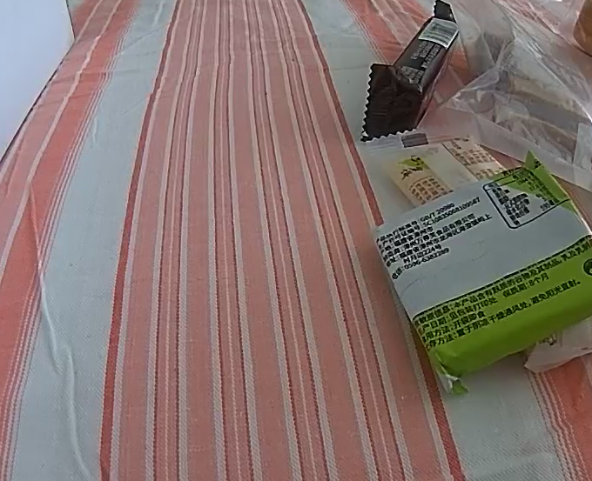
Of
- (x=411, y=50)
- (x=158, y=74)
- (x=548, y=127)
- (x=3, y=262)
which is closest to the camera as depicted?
(x=3, y=262)

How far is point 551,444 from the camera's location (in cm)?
11.5

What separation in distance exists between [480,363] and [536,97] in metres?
0.127

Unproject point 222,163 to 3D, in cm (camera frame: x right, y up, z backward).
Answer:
(-2.7, 2.9, -19.8)

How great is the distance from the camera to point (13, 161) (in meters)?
0.211

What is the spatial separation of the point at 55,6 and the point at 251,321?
244 mm

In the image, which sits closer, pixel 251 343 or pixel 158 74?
pixel 251 343

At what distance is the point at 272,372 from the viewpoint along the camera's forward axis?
0.132 m

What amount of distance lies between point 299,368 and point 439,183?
0.243ft

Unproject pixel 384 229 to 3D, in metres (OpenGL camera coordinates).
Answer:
(0.025, 0.004, -0.154)

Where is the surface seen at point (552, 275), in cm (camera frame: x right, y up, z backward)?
(6.3, -0.7, -12.1)

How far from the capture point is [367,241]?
166 millimetres

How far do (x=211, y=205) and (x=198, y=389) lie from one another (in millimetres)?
71

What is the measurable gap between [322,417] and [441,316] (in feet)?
0.126

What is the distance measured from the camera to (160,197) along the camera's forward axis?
185 millimetres

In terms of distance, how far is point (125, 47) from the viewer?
292 millimetres

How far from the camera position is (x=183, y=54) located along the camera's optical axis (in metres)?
0.277

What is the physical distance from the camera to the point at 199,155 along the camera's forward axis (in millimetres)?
203

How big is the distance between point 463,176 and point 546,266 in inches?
1.91

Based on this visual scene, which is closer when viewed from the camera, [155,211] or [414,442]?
[414,442]

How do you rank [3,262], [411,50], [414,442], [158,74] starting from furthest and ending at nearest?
[158,74], [411,50], [3,262], [414,442]

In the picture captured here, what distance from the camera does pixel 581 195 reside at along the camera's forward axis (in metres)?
0.185
